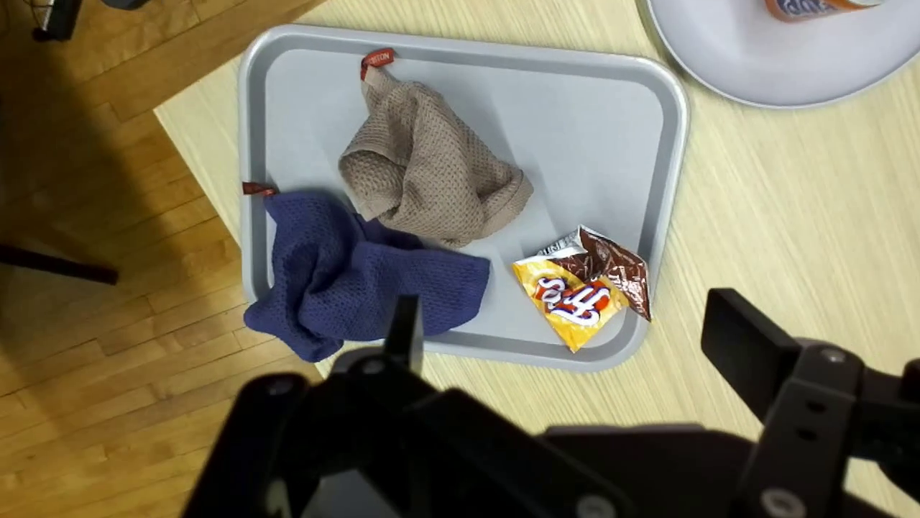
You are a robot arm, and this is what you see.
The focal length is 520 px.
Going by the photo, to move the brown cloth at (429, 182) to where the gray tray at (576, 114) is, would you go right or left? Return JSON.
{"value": "right"}
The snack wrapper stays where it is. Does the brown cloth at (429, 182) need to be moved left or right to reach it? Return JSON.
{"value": "right"}
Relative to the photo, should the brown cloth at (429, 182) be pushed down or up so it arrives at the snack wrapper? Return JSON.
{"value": "down"}
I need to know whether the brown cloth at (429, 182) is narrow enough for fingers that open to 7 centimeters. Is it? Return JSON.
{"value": false}
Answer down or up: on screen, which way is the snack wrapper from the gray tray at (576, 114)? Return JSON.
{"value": "down"}
